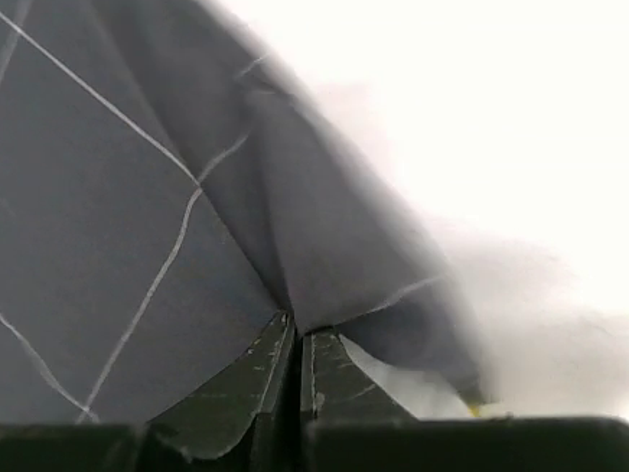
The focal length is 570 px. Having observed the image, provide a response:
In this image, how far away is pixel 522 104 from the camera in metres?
0.264

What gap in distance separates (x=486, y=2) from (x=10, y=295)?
0.821 ft

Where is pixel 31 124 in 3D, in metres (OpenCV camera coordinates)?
(-0.115, -0.045, 0.230)

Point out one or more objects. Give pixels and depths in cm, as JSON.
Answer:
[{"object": "pillowcase", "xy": [42, 198], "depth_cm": 22.8}]

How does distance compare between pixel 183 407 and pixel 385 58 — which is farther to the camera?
pixel 385 58

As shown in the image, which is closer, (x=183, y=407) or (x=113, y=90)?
(x=183, y=407)

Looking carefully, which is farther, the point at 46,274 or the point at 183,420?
the point at 46,274

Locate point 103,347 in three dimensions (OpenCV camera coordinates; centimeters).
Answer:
(-8.4, 4.4, 22.1)

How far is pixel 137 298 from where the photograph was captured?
0.217 m

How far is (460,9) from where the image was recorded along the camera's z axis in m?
0.271

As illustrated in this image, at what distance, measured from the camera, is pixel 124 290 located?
0.219m

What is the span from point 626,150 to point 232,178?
18.0cm

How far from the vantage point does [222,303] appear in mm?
208

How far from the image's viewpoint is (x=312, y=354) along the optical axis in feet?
0.360

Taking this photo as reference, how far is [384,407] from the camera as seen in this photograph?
83 mm

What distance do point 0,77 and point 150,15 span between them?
2.76 inches

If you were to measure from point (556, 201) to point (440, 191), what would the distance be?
0.174ft

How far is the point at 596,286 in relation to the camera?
256 mm
